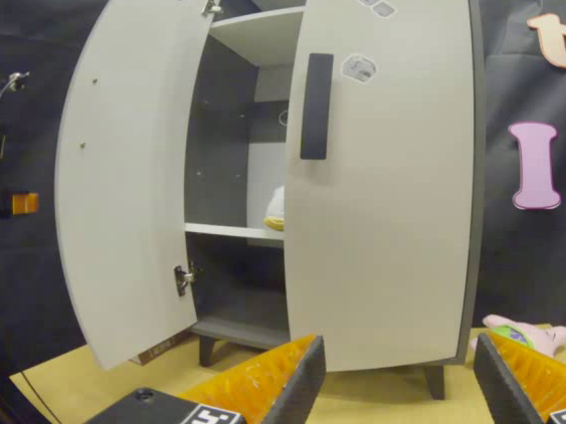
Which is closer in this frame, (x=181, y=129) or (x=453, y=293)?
(x=453, y=293)

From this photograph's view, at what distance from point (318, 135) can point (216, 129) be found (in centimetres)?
35.4

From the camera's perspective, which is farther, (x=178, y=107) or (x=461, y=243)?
(x=178, y=107)

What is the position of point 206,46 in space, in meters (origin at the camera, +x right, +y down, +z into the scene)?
(-0.193, -0.381, 0.589)

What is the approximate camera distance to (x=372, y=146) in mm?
420

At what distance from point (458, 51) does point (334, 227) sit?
1.161 feet

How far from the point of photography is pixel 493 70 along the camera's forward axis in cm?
81.0

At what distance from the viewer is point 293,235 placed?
0.456m

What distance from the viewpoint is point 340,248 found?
0.443m

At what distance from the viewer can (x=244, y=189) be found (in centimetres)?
83.2

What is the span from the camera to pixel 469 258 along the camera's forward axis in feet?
1.301

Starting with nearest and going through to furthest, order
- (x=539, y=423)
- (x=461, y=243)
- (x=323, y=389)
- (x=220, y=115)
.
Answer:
(x=539, y=423), (x=461, y=243), (x=323, y=389), (x=220, y=115)

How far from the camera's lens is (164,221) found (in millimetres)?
545

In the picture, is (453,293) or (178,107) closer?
(453,293)

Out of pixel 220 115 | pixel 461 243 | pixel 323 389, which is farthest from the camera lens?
pixel 220 115

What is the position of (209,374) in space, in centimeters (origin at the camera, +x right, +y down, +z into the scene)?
(-18.1, 36.6, 58.3)

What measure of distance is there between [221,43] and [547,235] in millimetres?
1095

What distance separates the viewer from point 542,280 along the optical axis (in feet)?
2.441

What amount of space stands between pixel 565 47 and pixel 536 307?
3.613 feet

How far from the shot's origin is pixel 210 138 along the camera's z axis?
672mm

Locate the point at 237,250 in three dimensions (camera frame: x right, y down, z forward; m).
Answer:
(-0.115, 0.105, 0.787)

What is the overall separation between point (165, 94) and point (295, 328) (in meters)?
0.484

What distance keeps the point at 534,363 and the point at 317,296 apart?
0.381 meters
